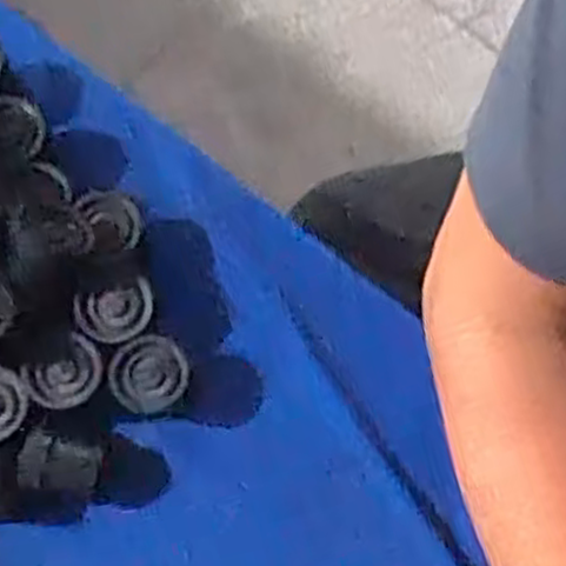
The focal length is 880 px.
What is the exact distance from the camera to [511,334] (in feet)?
1.113

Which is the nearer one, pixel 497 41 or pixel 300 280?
pixel 300 280

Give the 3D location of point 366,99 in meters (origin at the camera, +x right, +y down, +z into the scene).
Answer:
(0.108, -0.227, 1.151)

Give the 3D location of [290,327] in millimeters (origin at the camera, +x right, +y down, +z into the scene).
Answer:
(4, 23, 436)

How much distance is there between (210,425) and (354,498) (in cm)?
8.0

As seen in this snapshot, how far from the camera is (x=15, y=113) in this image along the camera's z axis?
1.434 ft

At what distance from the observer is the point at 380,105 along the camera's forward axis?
115.8cm

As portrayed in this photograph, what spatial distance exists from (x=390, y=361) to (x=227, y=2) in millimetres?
948

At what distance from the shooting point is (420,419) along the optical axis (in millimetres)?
438

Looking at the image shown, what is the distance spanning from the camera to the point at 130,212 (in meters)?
0.431

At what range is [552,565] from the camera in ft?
1.077

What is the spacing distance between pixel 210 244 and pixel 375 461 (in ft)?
0.437

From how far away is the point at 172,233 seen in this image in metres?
0.431

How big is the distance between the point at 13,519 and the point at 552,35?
1.000 ft

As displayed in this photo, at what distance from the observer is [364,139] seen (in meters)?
1.155

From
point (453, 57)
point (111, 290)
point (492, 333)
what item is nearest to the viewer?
point (492, 333)

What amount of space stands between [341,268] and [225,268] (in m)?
0.058

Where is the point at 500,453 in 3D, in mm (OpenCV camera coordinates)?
(86, 67, 338)

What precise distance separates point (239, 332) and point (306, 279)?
0.042m

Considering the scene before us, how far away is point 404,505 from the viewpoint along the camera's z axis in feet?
1.403

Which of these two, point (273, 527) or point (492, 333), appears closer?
point (492, 333)

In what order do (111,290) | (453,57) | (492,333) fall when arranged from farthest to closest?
(453,57) > (111,290) > (492,333)
